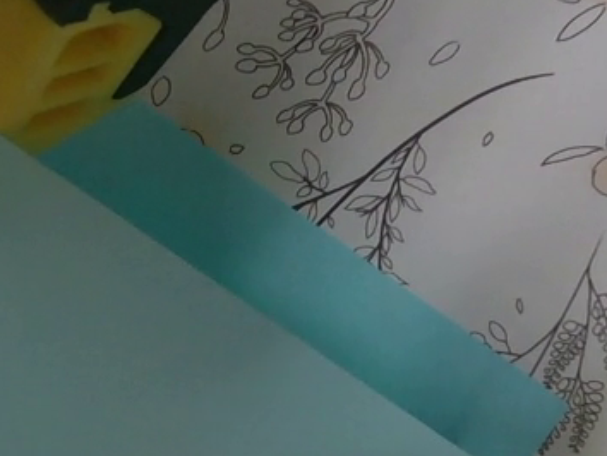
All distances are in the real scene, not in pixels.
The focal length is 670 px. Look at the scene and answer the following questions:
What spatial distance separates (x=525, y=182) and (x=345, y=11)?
5.2 cm

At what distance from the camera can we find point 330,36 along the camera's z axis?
0.144 m

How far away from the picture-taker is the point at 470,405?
0.429 feet

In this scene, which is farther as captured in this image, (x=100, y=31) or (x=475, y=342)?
(x=475, y=342)

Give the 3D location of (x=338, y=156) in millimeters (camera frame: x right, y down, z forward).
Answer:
(8, -15, 142)

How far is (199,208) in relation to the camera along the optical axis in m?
0.149

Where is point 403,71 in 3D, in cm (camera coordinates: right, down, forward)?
(2.1, -3.2, 13.9)

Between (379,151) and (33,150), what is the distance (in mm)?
65

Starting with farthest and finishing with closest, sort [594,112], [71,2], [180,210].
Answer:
[180,210] → [594,112] → [71,2]

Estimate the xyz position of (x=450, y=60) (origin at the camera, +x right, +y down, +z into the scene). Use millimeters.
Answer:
(30, -34, 137)

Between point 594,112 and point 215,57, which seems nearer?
point 594,112

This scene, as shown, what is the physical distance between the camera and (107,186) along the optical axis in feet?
0.510

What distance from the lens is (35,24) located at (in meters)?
0.088

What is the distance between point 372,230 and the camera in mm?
139

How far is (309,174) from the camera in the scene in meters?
0.143

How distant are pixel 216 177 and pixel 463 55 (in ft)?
0.190

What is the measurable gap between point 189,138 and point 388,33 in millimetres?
48

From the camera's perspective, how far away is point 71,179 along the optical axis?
15.8 centimetres

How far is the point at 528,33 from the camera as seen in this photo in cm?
13.3

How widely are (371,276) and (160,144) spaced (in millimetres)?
55

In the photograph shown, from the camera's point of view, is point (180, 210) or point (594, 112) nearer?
point (594, 112)

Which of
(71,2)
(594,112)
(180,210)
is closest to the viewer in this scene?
(71,2)
